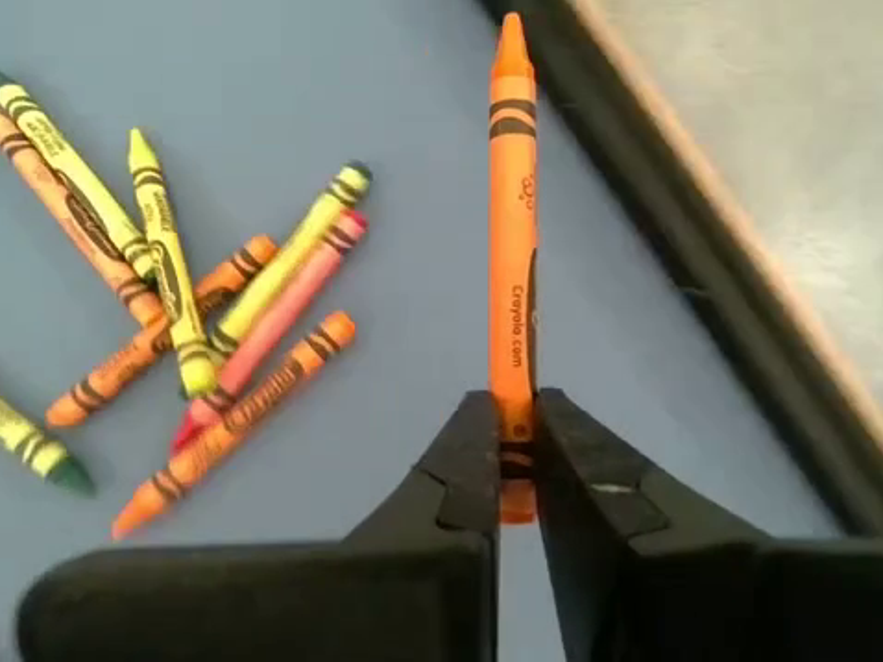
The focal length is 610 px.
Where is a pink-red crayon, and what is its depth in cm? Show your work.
Pixel: (209, 405)
Edge pixels: (173, 454), (361, 214)
Size in the image = sqrt((361 - 173)**2 + (454 - 214)**2) = 305 px
Real size ~ 9.3 cm
Depth = focal length * real size / size in the image = 610 * 9.3 / 305 = 18.6 cm
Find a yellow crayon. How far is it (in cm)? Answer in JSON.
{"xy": [196, 367], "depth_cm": 17.2}
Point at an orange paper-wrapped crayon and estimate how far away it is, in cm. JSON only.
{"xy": [514, 85], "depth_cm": 10.7}
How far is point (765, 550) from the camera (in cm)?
3.8
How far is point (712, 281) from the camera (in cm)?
19.1
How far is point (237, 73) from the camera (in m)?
0.20
